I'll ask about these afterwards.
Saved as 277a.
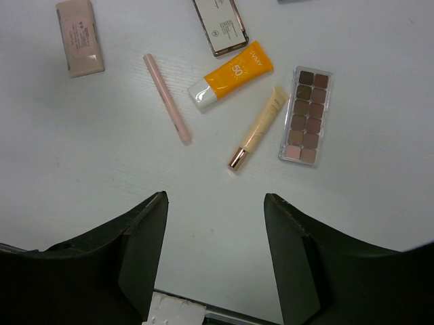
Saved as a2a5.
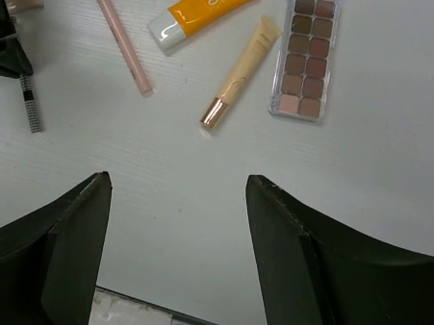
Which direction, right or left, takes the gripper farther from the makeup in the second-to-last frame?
right
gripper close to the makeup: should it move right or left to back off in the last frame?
left
